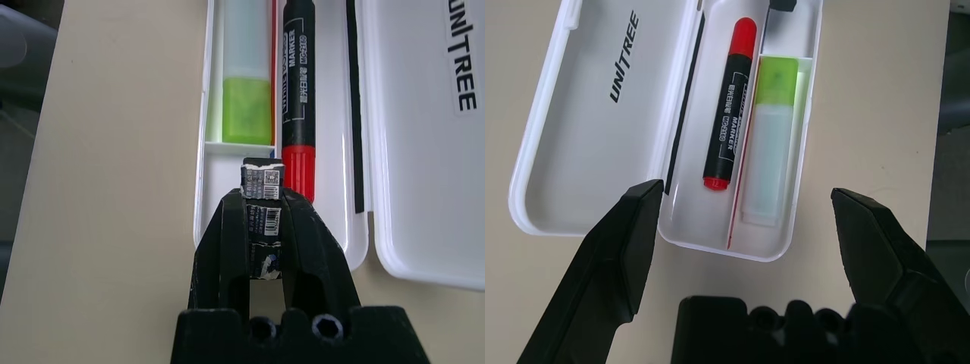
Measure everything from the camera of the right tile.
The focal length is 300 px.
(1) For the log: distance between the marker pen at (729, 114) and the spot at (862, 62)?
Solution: My estimate is 0.10 m.
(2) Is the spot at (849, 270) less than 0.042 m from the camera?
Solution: nope
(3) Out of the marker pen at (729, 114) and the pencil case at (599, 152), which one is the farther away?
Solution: The marker pen is further.
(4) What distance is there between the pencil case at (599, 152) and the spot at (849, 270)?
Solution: Best guess: 0.13 m.
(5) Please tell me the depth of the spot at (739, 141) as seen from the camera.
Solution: Maybe 0.20 m.
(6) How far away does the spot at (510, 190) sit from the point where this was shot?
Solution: The depth is 0.12 m.
